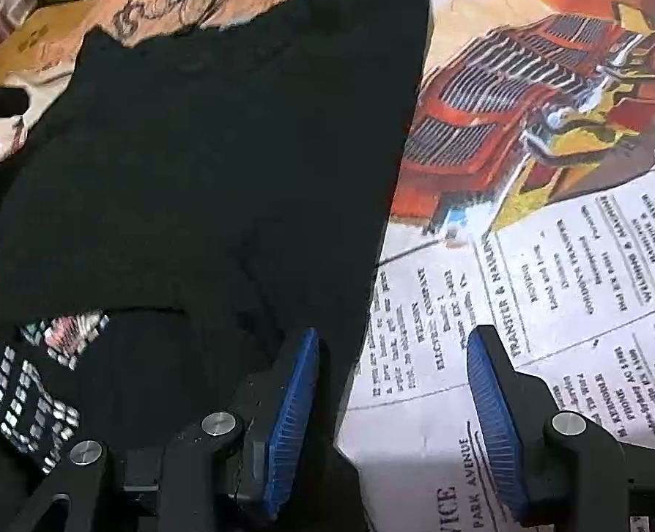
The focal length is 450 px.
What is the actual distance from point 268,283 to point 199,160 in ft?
0.229

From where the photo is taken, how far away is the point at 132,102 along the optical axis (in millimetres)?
225

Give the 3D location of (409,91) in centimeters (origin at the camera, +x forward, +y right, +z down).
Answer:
(17.6, 3.3, -7.2)

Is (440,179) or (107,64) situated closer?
(440,179)

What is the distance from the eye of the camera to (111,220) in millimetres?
169

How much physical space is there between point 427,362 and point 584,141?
0.330ft

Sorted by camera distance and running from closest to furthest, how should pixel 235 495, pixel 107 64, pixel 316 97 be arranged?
1. pixel 235 495
2. pixel 316 97
3. pixel 107 64

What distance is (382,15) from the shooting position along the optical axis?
19.1cm

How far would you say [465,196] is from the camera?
147 mm

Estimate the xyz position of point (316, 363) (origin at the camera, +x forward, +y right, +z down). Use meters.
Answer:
(0.112, -0.003, 0.024)

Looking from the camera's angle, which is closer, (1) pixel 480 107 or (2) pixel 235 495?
(2) pixel 235 495

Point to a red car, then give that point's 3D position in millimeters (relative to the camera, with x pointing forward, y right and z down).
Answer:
(549,95), at (158, 88, -68)

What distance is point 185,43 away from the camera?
260 millimetres

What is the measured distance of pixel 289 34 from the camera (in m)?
0.222

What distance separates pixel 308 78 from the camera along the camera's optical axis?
195 millimetres

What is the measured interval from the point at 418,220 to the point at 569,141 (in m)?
0.066

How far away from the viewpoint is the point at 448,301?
0.133 meters

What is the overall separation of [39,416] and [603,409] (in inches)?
7.52
